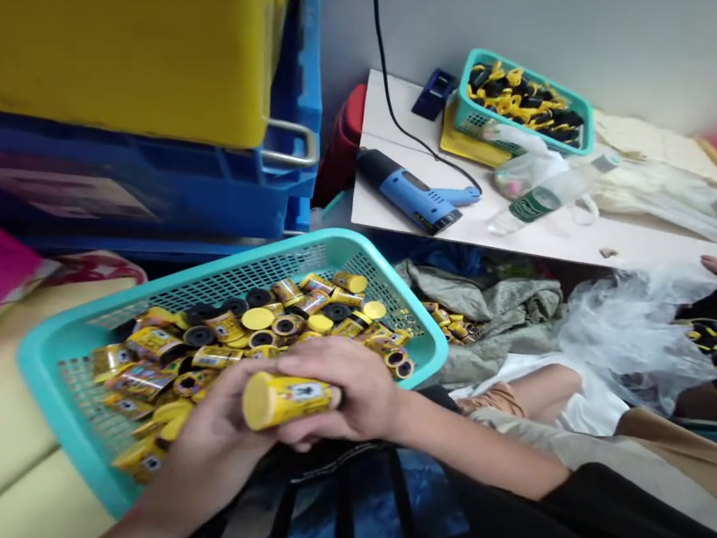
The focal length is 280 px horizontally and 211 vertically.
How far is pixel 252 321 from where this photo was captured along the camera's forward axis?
31.9 cm

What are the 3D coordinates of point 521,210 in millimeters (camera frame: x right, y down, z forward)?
(299, -140, 483)

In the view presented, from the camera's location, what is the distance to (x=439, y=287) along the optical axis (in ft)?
2.094

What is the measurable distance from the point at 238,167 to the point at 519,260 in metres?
0.934

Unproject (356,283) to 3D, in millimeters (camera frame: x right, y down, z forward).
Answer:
(0, 27, 379)

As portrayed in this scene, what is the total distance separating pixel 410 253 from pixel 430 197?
0.270 m

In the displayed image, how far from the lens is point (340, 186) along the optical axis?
78.3 cm

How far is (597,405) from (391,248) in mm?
689

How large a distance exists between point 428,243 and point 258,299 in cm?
46.6

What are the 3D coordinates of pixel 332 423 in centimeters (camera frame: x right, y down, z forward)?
(-1.5, 12.1, 15.9)

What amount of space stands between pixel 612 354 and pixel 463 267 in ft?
1.361

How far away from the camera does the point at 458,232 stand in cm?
54.6

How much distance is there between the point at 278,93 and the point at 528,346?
2.482 feet

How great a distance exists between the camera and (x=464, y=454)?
0.700 feet

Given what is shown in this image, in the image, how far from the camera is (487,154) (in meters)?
0.648

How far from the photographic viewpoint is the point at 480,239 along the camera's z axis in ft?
1.810

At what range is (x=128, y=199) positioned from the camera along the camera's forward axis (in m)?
0.312

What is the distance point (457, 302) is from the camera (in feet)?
2.100
